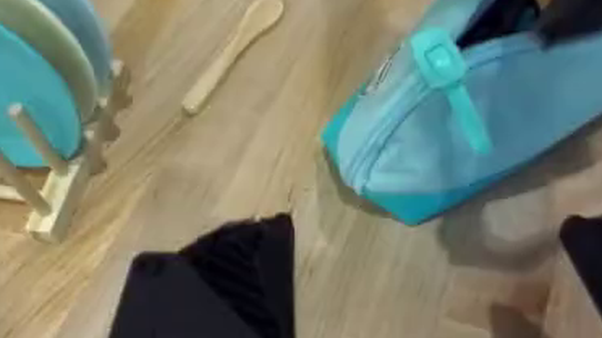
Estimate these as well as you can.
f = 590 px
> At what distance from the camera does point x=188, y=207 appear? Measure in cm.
33.7cm, roughly.
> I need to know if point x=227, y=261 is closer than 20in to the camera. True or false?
true
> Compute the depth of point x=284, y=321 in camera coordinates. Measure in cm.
Roughly 14.9cm from the viewpoint.
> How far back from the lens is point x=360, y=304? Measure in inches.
Maybe 11.8in.
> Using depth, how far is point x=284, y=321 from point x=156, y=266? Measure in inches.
Close to 1.4in.
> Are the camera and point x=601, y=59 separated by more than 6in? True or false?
true
